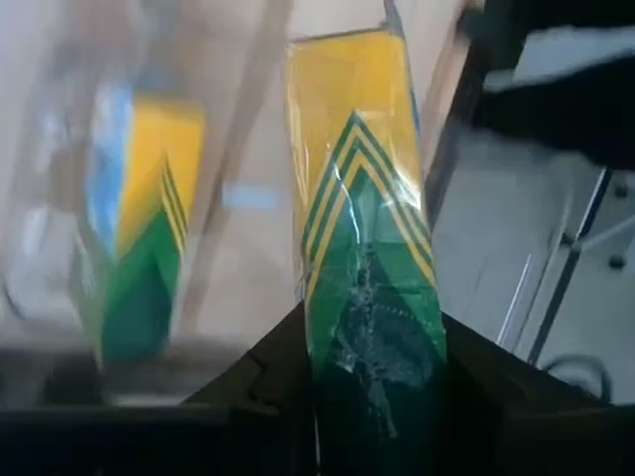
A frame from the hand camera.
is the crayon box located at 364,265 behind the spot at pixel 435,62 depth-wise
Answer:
no
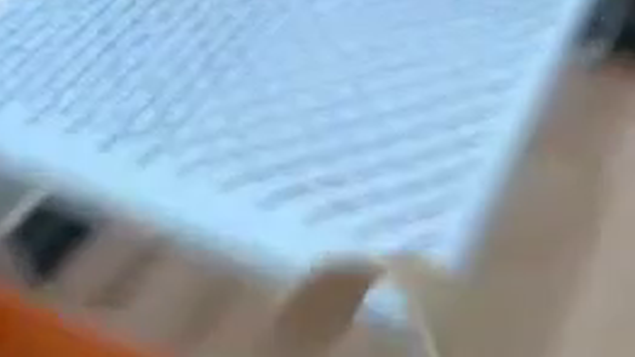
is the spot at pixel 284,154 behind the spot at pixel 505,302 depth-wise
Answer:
no
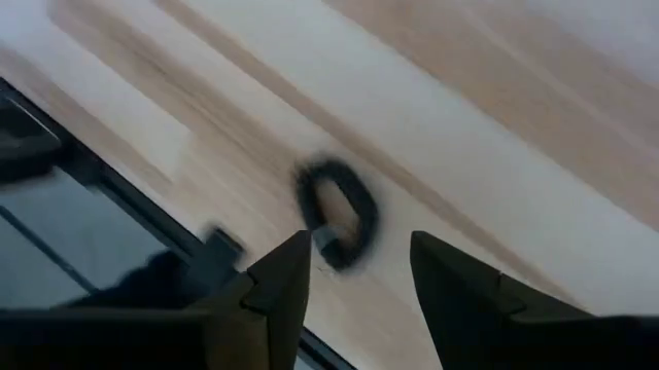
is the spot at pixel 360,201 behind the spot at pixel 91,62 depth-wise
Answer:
no
